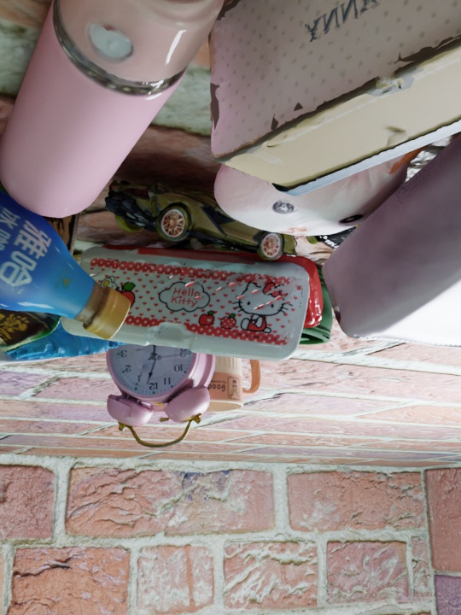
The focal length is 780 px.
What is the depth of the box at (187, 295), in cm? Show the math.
Opposite edges: (81, 267), (322, 285)
True size ≈ 19.9 cm
Size in pixels = sqrt((322 - 81)^2 + (285 - 267)^2) = 242 px
Depth = focal length * true size / size in pixels = 780 * 19.9 / 242 = 64.1 cm
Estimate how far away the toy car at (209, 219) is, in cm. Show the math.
Opposite edges: (105, 206), (294, 238)
True size ≈ 14.0 cm
Size in pixels = sqrt((294 - 105)^2 + (238 - 206)^2) = 192 px
Depth = focal length * true size / size in pixels = 780 * 14.0 / 192 = 56.9 cm
